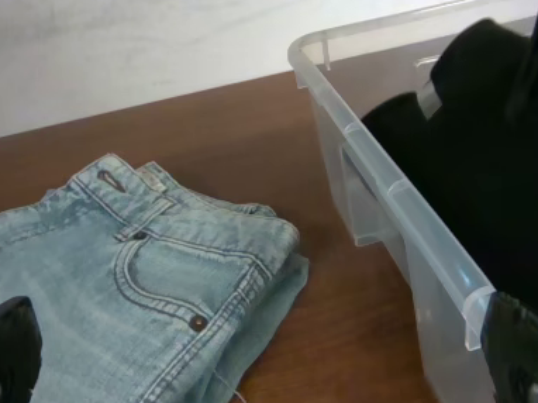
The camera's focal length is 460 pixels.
Should a planner that only sees the right half of the picture be able to grasp the container near (362, 62)? yes
A hand reaching in from which edge of the photo is more likely to knock the black garment near (483, 165), left or right? right
To slide the black garment near (483, 165) toward the centre of the photo, which side of it should you push on, right or left? right
